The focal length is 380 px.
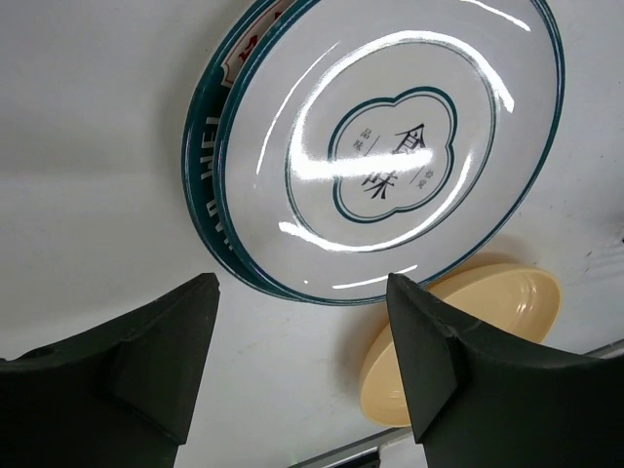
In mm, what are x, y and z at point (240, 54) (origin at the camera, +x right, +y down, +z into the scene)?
(-27, -66, 135)

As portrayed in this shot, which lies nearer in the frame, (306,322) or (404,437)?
(306,322)

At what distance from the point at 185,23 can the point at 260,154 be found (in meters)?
0.054

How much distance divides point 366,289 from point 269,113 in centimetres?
12.4

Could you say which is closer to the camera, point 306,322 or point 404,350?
point 404,350

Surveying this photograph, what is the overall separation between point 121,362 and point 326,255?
0.469 feet

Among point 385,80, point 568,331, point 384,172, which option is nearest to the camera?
point 385,80

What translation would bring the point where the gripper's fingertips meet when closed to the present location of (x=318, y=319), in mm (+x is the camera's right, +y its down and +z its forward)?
(8, 40, 119)

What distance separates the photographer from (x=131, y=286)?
197 mm

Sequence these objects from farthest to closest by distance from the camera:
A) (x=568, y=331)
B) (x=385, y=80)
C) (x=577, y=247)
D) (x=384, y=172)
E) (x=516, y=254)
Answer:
1. (x=568, y=331)
2. (x=577, y=247)
3. (x=516, y=254)
4. (x=384, y=172)
5. (x=385, y=80)

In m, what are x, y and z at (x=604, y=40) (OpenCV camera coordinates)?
(0.158, -0.109, 0.207)

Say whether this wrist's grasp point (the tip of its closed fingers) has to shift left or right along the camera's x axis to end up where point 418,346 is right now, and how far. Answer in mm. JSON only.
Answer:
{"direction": "right", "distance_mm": 35}

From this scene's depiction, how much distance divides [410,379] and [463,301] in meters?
0.215

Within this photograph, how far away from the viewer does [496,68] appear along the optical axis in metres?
0.184

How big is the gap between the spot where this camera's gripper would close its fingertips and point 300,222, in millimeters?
51

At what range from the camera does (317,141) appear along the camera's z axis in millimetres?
171

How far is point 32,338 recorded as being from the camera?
196 mm

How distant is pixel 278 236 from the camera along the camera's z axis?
7.51 inches

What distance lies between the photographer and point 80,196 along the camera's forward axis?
16.1 centimetres

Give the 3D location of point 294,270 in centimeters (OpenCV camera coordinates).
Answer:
(-1.1, 1.7, 20.6)

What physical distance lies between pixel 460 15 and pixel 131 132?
14.8 centimetres

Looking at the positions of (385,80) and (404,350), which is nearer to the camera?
(404,350)

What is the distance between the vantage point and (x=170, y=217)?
18.1 centimetres

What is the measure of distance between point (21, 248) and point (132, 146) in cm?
6.8

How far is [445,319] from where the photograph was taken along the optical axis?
0.310 ft

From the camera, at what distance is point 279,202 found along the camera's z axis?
181mm

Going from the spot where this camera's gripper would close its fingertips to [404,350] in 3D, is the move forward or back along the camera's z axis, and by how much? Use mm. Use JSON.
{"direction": "back", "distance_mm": 27}
